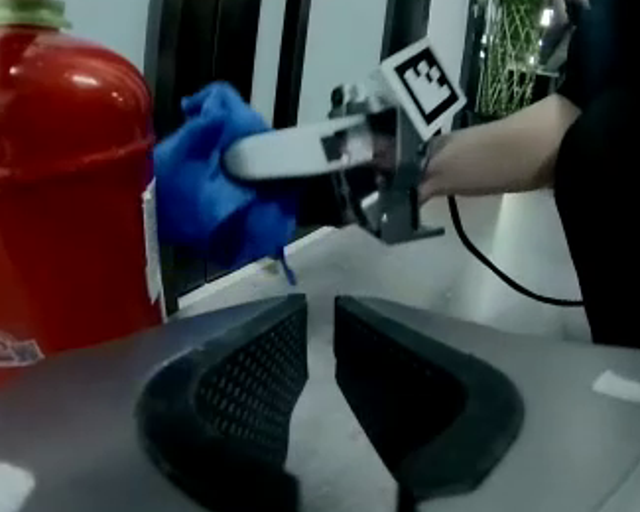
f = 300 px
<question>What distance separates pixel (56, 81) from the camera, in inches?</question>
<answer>Close to 2.5 in.</answer>
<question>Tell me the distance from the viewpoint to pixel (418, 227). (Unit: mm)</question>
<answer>I'd say 248 mm.</answer>
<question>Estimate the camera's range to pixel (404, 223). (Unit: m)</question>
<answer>Looks like 0.241 m.</answer>
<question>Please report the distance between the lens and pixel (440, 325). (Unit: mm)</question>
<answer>It's about 84 mm away.</answer>
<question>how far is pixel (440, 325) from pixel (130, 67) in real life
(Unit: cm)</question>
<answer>I'd say 15.2 cm.</answer>
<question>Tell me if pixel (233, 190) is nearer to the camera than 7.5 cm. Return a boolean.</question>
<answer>False</answer>
